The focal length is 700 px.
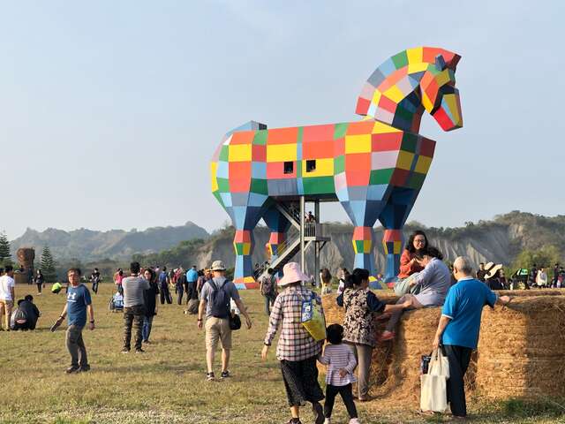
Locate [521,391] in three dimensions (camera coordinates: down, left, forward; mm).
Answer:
(2080, -2765, 8094)

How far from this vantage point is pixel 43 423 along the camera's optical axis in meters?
7.82

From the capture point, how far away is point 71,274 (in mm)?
11586

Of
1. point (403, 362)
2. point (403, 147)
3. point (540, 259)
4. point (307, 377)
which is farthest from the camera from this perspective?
point (540, 259)

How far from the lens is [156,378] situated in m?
10.9

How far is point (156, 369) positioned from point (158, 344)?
3.40 meters

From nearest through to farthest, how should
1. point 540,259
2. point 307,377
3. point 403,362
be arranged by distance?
point 307,377 < point 403,362 < point 540,259

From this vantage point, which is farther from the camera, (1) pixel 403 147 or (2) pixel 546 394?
(1) pixel 403 147

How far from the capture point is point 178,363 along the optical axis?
12.5 m

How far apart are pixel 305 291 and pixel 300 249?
1101 inches

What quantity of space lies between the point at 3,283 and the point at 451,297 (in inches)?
522

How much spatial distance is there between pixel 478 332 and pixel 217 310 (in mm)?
4188

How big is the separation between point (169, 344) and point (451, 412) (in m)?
8.38

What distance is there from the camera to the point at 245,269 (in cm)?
3591

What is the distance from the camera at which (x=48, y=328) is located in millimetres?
19156

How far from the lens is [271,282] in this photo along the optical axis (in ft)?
65.4

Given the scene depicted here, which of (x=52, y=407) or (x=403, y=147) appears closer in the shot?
(x=52, y=407)

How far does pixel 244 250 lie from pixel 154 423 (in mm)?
27981

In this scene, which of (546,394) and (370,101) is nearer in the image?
(546,394)

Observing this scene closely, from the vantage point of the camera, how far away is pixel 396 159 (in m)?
31.2

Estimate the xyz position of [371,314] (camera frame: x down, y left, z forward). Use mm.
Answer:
(1329, -1146, 9031)

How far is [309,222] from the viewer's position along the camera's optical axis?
36312mm

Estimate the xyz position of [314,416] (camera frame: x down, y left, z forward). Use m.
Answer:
(2.38, -0.38, 8.15)
